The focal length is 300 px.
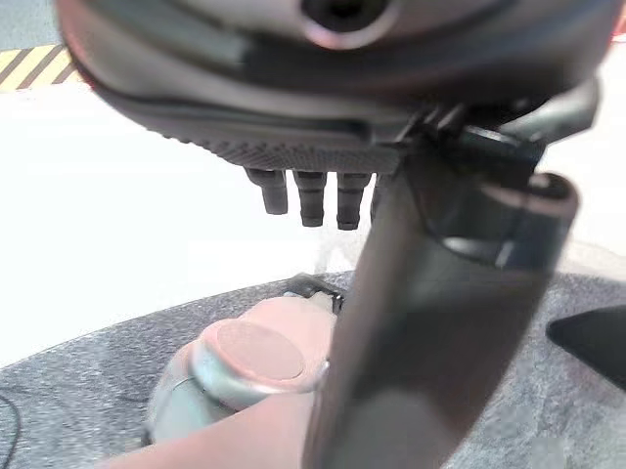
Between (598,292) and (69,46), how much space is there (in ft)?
2.520

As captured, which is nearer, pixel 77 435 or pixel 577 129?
pixel 577 129

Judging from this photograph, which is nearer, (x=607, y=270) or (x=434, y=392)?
(x=434, y=392)

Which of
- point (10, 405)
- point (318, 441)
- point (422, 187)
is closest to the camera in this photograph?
point (422, 187)

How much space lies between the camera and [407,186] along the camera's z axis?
0.063 m

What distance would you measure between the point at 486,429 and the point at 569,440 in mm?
168

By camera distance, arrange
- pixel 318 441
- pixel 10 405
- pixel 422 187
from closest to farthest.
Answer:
1. pixel 422 187
2. pixel 318 441
3. pixel 10 405

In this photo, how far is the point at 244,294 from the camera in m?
0.514

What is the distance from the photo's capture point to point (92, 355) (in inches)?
18.95

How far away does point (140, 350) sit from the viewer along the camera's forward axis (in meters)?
0.490

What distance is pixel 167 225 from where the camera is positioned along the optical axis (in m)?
0.512

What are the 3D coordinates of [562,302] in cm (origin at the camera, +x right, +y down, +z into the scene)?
(44.5, 10.4, 55.5)

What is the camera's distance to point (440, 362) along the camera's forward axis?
6.7cm

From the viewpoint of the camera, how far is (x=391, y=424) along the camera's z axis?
0.079 meters

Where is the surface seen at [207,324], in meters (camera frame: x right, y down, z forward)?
(-0.203, 0.132, 0.504)

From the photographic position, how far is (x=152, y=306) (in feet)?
1.631

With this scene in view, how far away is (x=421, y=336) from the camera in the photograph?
0.217ft

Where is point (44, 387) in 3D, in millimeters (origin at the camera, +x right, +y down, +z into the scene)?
(-455, 226, 469)

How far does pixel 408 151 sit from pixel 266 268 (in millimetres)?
480

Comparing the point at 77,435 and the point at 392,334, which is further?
the point at 77,435

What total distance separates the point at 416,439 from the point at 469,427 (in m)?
0.014

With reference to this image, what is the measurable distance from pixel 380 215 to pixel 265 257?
1.541 ft

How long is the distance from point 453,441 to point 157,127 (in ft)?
0.338
